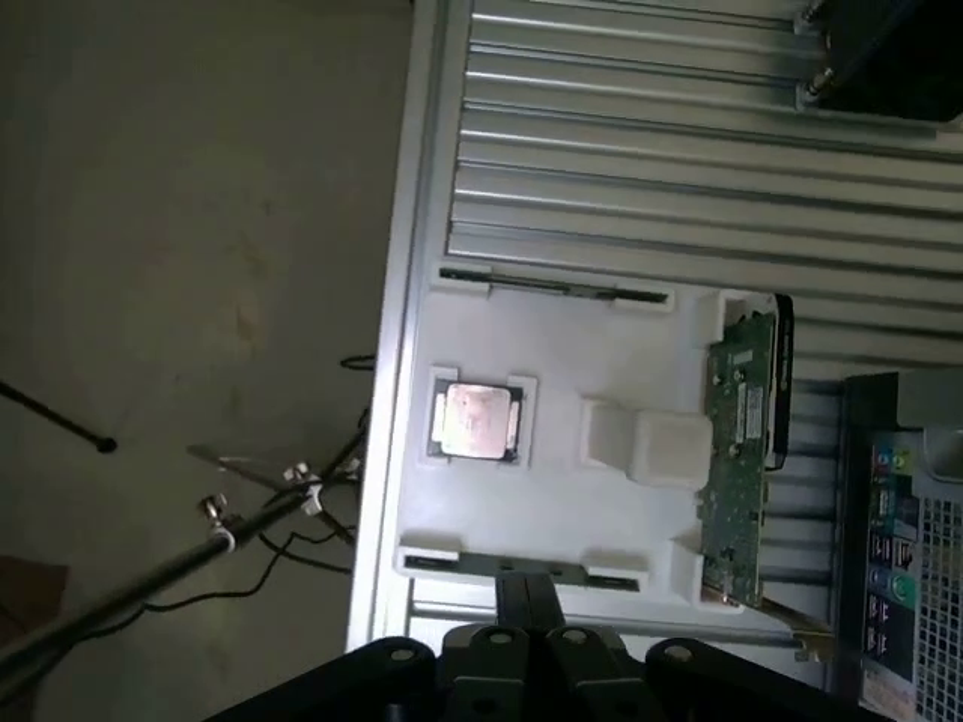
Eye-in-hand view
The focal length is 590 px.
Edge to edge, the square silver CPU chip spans 5.1 cm.
